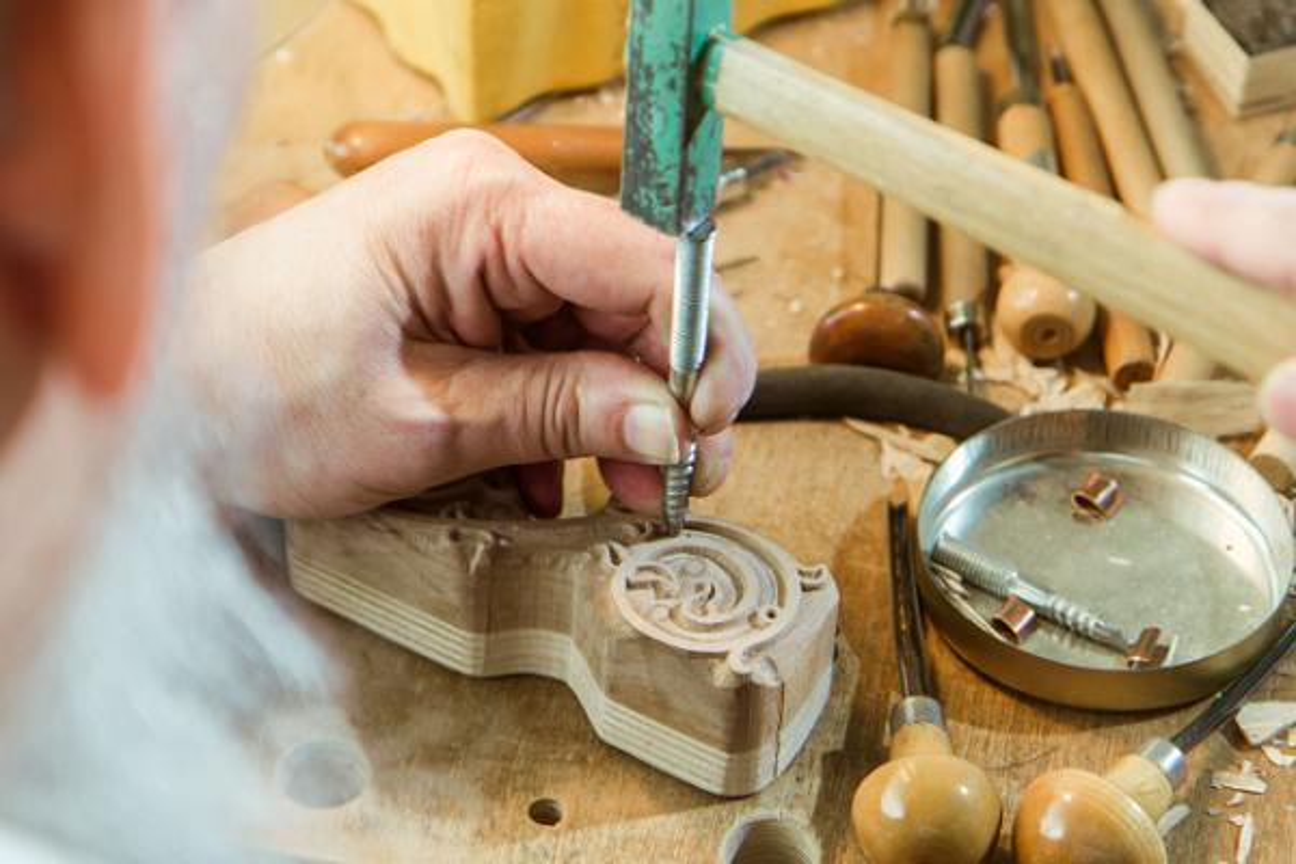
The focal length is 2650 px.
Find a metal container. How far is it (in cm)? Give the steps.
Pixel: (1115, 562)
Opposite edges: (921, 515), (1288, 588)
Size in the image = √((1288 - 921)² + (588 - 515)²) = 374 px
Actual size ≈ 8.8 cm
Depth = focal length · actual size / size in the image = 2650 · 8.8 / 374 = 62.4 cm
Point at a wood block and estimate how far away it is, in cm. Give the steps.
Pixel: (599, 618)
Opposite edges: (288, 532), (828, 687)
Size in the image = √((828 - 288)² + (687 - 532)²) = 562 px
Actual size ≈ 12.3 cm
Depth = focal length · actual size / size in the image = 2650 · 12.3 / 562 = 58.0 cm
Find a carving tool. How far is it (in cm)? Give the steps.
Pixel: (528, 139)
Opposite edges: (329, 139), (791, 156)
Size in the image = √((791 - 329)² + (156 - 139)²) = 462 px
Actual size ≈ 12.0 cm
Depth = focal length · actual size / size in the image = 2650 · 12.0 / 462 = 68.8 cm
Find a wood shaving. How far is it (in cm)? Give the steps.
Pixel: (1199, 405)
Opposite edges: (1126, 396), (1258, 413)
Size in the image = √((1258 - 1126)² + (413 - 396)²) = 133 px
Actual size ≈ 3.3 cm
Depth = focal length · actual size / size in the image = 2650 · 3.3 / 133 = 65.8 cm
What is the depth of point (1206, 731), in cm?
58.1
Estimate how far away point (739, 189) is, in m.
0.73
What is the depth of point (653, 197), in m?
0.51
